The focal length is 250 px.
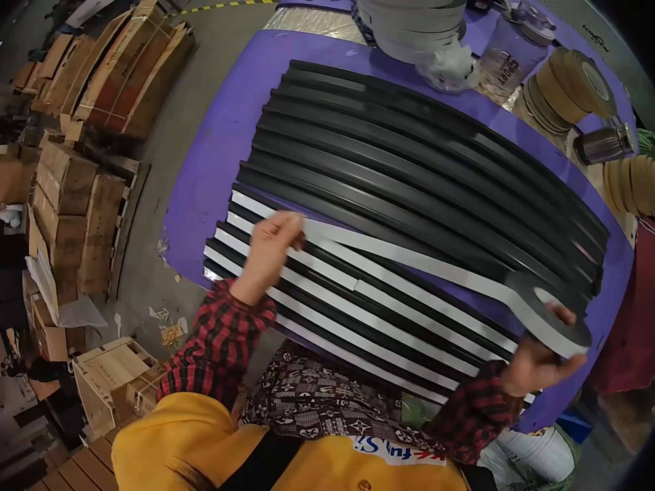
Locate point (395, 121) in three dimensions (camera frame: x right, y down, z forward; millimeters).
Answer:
(120, -211, 383)

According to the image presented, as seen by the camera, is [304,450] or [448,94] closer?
[304,450]

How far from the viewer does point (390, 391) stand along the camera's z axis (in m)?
0.509

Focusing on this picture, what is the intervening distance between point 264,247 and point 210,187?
0.782 feet

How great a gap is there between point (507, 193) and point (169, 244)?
2.220 feet

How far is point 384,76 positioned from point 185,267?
55.5 cm

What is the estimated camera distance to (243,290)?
0.994 ft

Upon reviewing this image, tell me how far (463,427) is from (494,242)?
11.27 inches

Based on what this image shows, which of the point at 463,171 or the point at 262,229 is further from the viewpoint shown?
the point at 463,171

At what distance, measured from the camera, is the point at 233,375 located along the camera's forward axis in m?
0.303

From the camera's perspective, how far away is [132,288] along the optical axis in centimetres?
139.4

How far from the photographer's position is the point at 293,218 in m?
0.318

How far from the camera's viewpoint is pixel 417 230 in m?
0.380

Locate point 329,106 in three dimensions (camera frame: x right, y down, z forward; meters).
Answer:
(0.007, -0.251, 0.406)

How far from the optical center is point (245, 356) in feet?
1.033

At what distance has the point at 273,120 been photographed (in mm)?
426

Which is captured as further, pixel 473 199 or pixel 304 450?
pixel 473 199

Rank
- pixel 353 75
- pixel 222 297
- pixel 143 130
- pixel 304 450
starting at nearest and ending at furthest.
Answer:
1. pixel 304 450
2. pixel 222 297
3. pixel 353 75
4. pixel 143 130

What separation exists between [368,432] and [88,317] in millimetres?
2085

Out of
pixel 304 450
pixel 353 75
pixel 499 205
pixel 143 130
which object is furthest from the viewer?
pixel 143 130

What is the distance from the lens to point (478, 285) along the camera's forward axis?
0.257 meters

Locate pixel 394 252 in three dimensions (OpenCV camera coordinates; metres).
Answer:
(0.078, 0.008, 0.286)

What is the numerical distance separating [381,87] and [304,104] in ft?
0.485
